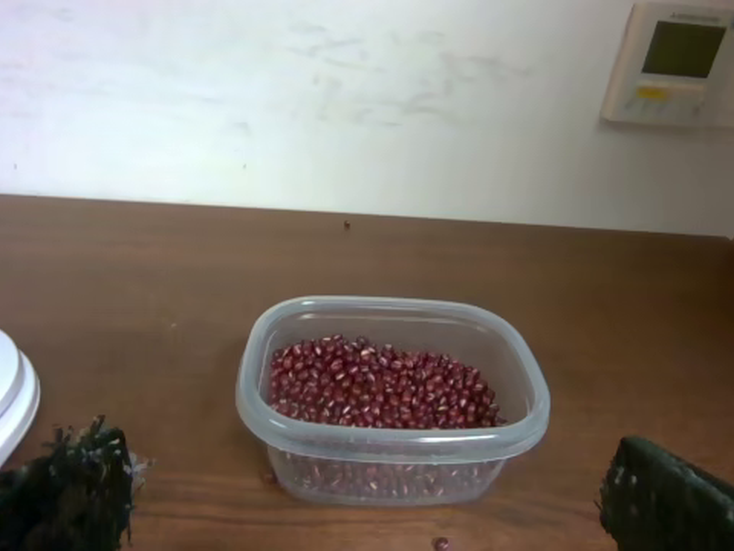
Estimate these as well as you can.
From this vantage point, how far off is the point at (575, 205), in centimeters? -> 63.6 centimeters
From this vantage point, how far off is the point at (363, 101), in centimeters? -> 56.1 centimeters
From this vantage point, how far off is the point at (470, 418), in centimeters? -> 28.8 centimeters
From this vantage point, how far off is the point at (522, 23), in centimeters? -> 52.9 centimeters
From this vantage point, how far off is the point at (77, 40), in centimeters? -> 51.7 centimeters
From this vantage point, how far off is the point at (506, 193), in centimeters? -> 62.3 centimeters
